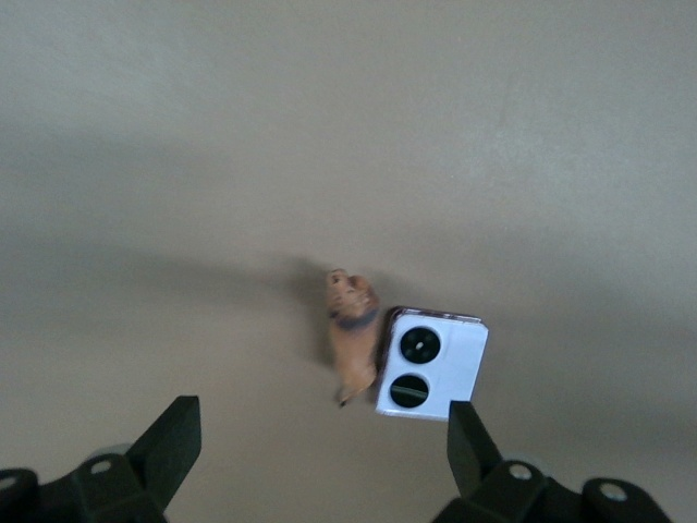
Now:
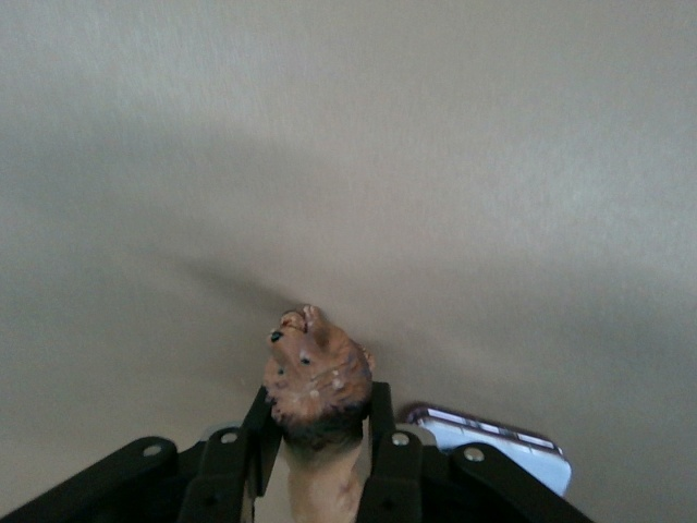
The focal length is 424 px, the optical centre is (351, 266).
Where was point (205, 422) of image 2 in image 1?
[268, 337]
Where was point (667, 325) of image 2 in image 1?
[531, 241]
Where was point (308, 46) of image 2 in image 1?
[305, 104]
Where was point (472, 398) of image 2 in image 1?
[426, 299]
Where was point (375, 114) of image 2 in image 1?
[349, 140]
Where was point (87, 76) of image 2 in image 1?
[173, 136]
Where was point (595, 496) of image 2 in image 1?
[505, 347]
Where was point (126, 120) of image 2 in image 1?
[200, 160]
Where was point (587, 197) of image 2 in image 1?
[476, 173]
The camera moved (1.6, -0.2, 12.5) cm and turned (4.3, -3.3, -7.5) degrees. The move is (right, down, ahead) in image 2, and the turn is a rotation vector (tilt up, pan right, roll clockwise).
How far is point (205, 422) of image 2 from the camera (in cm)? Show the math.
Match in image 1: (268, 337)
Lens distortion: small
Corrected for the turn = (268, 337) rotated by (-4.3, 3.3, 7.5) degrees = (281, 359)
Disparity in x = 281 - 205 = 76 px
Pixels from centre = 281 - 351 = -70 px
Depth = (focal length * move right - pixels from centre * move ahead) / disparity = (424 * 1.6 - (-70) * 12.5) / 76 = (678.4 - (-875)) / 76 = 1553.4 / 76 = 20.4 cm
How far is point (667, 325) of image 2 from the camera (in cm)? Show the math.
Match in image 1: (531, 241)
Lens distortion: small
Corrected for the turn = (531, 241) rotated by (-4.3, 3.3, 7.5) degrees = (560, 299)
Disparity in x = 560 - 667 = -107 px
Pixels from centre = 560 - 351 = 209 px
Depth = (focal length * move right - pixels from centre * move ahead) / disparity = (424 * 1.6 - 209 * 12.5) / (-107) = (678.4 - 2612.5) / (-107) = -1934.1 / (-107) = 18.1 cm
